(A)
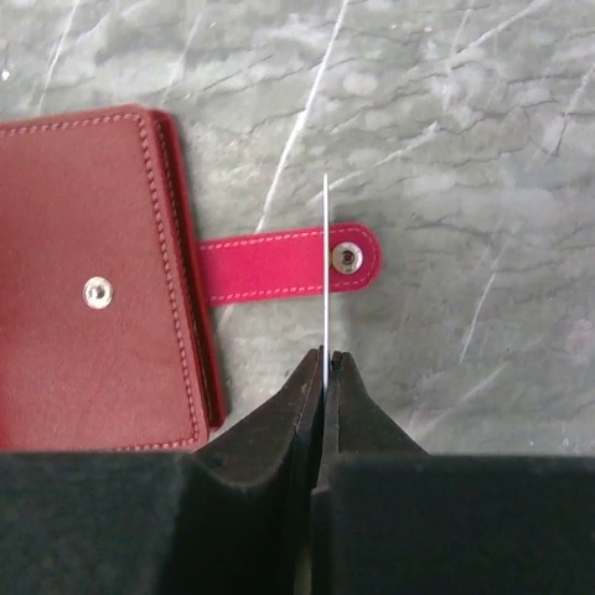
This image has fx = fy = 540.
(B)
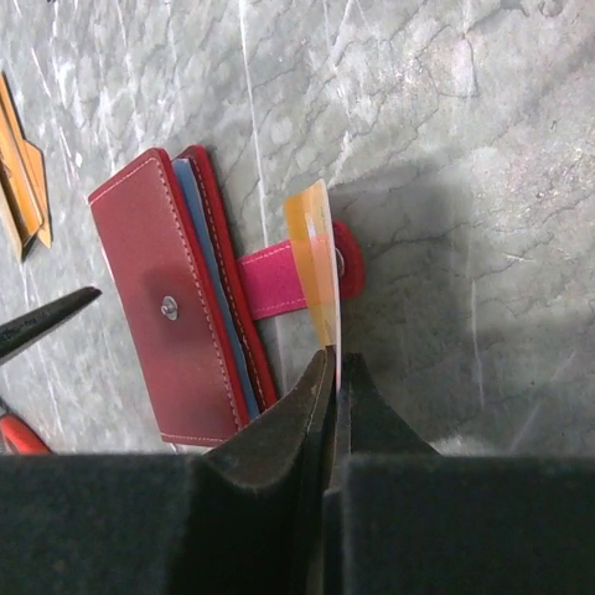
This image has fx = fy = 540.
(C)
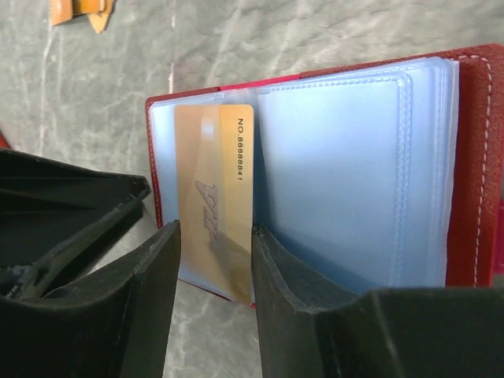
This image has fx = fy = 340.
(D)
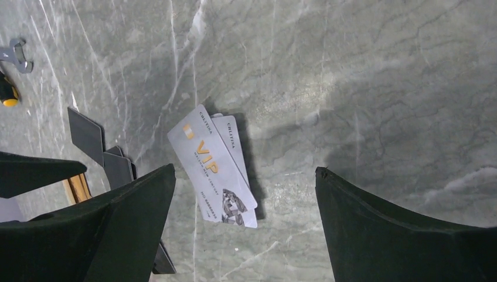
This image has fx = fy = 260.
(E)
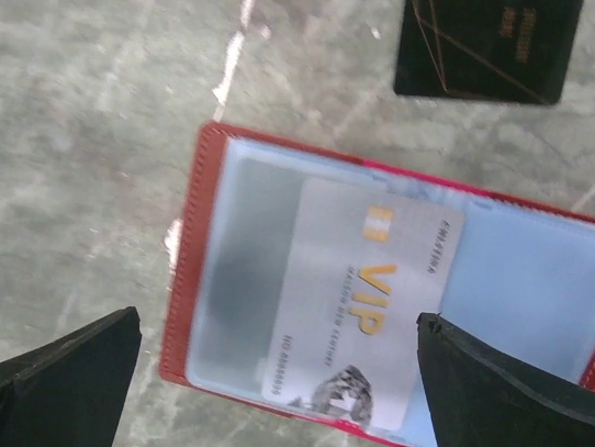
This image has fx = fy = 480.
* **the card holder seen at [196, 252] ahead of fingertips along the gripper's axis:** 3.5 centimetres.
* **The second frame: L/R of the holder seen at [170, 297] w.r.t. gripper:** Left.
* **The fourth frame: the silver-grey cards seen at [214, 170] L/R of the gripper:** Left.
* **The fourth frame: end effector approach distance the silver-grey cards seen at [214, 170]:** 2.7 centimetres.
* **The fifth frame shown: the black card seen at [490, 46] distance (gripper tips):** 11.1 centimetres.
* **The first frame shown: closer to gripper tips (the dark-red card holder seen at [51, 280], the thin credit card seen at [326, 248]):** The thin credit card.
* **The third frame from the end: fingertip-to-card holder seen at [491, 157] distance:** 10.0 centimetres.
